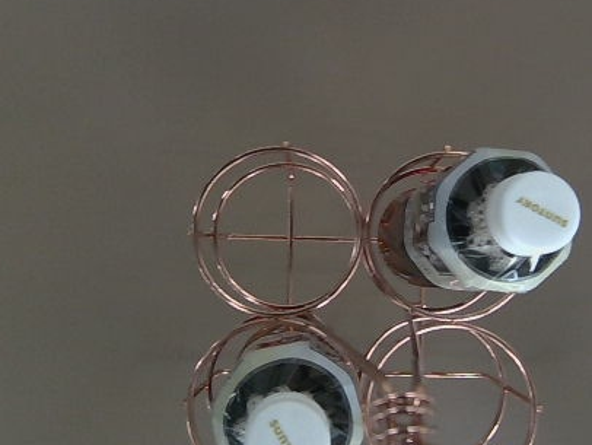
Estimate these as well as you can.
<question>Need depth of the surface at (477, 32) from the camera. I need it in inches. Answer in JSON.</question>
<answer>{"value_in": 21.4}</answer>
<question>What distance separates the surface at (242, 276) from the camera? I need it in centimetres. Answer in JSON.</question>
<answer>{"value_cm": 60.0}</answer>
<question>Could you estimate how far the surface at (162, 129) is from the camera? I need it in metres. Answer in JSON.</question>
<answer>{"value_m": 0.591}</answer>
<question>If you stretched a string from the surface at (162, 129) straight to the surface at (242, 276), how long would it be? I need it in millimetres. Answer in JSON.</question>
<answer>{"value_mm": 144}</answer>
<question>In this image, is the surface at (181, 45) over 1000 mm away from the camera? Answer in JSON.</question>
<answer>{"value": false}</answer>
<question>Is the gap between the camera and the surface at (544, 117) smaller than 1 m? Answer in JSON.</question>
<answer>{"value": true}</answer>
